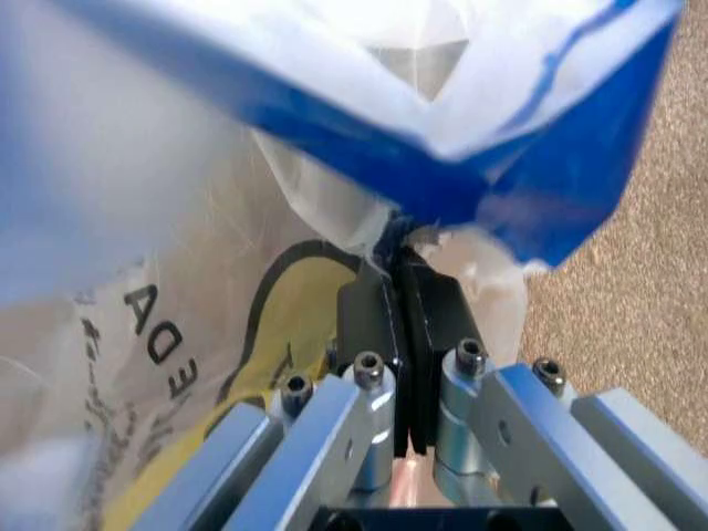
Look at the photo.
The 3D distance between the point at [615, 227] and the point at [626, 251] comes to 20 millimeters.
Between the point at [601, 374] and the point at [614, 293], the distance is 58 millimeters.
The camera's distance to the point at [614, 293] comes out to 324 millimeters.
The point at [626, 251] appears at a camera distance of 330 millimeters.
